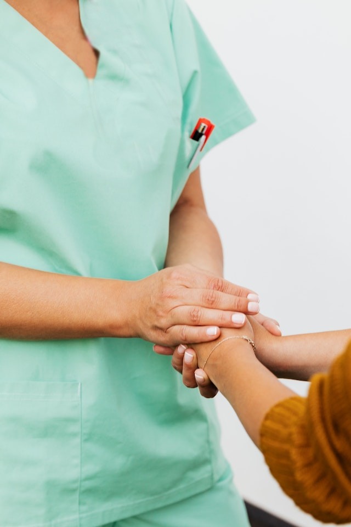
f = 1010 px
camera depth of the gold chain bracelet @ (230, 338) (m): 1.188
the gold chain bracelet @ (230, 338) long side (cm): 6.3
